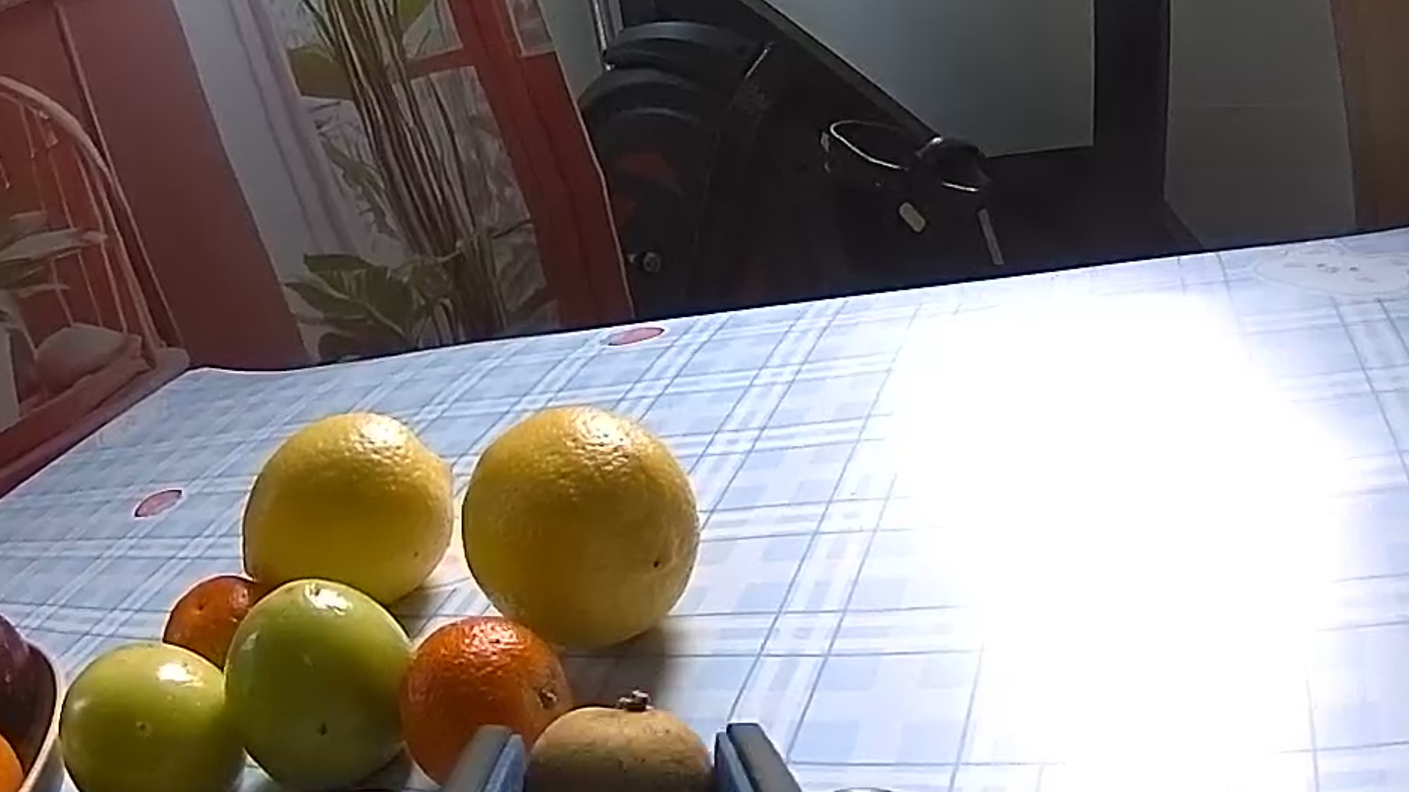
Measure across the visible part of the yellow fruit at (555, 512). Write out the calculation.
Actual span ≈ 5.6 cm
Edge pixels: (476, 473), (687, 579)
Apparent span = √((687 − 476)² + (579 − 473)²) = 236 px
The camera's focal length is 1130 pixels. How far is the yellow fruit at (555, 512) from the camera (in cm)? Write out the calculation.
Distance from the camera = focal length × actual span ÷ apparent span = 1130 × 5.6 ÷ 236 = 26.8 cm
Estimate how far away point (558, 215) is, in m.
1.207
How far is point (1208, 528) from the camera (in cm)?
23.5
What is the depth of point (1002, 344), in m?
0.363
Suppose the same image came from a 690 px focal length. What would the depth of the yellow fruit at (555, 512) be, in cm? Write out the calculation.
Distance from the camera = focal length × actual span ÷ apparent span = 690 × 5.6 ÷ 236 = 16.4 cm
